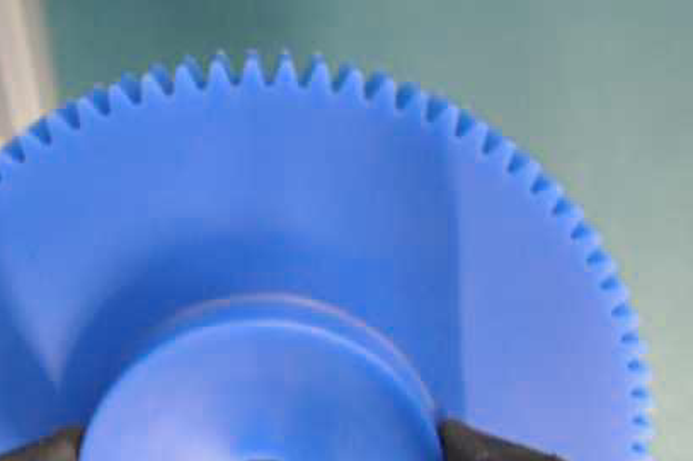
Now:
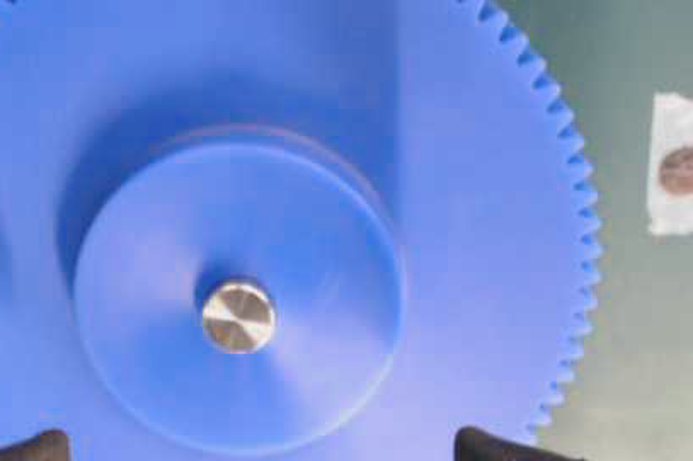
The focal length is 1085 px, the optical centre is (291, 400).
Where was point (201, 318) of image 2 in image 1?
moved
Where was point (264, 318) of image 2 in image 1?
moved
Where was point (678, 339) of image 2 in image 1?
hidden
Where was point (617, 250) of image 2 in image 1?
hidden
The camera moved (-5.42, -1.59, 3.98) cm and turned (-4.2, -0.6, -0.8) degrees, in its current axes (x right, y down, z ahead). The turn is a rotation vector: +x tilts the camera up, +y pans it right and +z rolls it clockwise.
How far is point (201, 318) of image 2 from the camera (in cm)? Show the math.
Same point in image 1: it moved, so can't triangulate
Depth by eye: about 17.8 cm
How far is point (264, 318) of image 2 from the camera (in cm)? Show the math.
Same point in image 1: it moved, so can't triangulate
Depth by eye: about 17.5 cm
